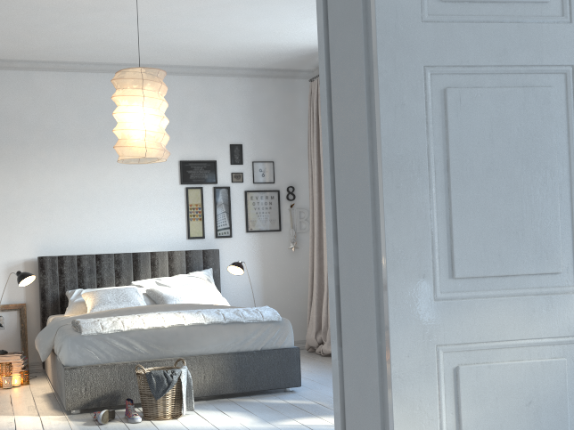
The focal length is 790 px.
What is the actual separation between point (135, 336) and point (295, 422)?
4.17ft

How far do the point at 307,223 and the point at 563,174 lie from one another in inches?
234

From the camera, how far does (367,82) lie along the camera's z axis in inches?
83.0

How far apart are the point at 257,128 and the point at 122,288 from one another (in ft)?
7.36

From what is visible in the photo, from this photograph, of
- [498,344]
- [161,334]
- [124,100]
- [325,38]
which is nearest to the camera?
[498,344]

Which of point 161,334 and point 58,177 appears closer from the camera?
point 161,334

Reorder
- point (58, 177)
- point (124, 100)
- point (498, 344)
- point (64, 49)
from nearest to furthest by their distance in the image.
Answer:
1. point (498, 344)
2. point (124, 100)
3. point (64, 49)
4. point (58, 177)

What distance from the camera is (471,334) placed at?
6.73ft

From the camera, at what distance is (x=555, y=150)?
6.96 ft

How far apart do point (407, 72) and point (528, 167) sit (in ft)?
1.34

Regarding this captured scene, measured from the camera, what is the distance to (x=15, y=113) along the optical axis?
7.11m

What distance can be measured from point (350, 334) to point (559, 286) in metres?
0.57

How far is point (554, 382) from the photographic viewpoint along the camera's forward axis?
209 cm

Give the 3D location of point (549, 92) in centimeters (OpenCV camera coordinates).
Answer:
(69, -32, 213)

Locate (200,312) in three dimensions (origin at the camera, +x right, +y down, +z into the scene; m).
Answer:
(-0.61, 0.69, 5.54)

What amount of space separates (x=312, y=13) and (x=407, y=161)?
4.33 m

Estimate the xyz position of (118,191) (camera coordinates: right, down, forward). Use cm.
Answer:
(-158, -22, 740)

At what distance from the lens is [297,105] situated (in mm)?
8095

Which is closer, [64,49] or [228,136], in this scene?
[64,49]

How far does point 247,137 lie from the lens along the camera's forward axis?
789cm

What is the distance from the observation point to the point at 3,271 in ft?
22.9

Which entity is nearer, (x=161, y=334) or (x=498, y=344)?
(x=498, y=344)

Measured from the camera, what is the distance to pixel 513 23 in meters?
2.12
